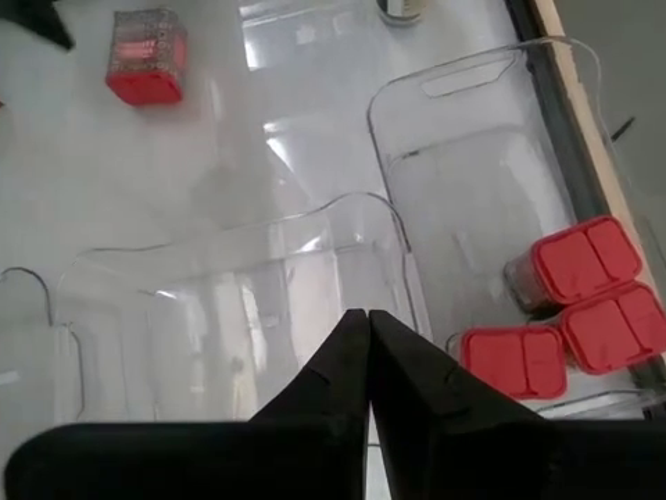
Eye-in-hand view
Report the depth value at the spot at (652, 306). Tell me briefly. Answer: The z-distance from the camera to the spot at (652, 306) is 303 mm.
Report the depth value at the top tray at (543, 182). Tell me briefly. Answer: The z-distance from the camera to the top tray at (543, 182) is 417 mm.
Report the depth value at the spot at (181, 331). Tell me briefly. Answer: The z-distance from the camera to the spot at (181, 331) is 417 mm.
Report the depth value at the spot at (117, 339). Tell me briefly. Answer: The z-distance from the camera to the spot at (117, 339) is 421 mm.
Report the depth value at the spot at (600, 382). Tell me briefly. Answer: The z-distance from the camera to the spot at (600, 382) is 373 mm.
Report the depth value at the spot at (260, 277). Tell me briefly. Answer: The z-distance from the camera to the spot at (260, 277) is 422 mm.
